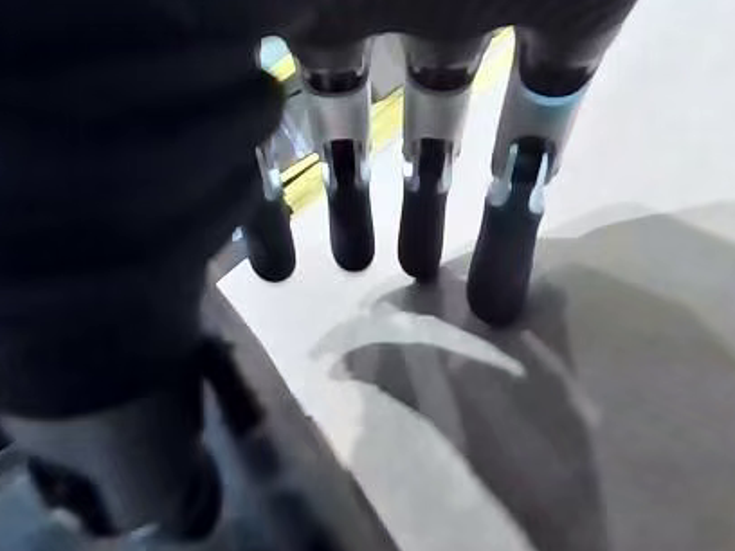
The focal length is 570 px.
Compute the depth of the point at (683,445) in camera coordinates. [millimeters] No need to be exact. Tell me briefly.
It's about 85 mm away.

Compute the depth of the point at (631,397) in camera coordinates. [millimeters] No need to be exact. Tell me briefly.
It's about 96 mm away.

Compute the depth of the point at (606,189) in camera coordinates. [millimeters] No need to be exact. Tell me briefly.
It's about 149 mm away.

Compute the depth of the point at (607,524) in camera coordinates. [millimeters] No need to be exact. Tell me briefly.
It's about 81 mm away.

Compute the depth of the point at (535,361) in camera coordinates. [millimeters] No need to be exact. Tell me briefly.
It's about 110 mm away.

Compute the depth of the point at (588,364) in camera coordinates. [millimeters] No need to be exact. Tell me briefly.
It's about 106 mm away.

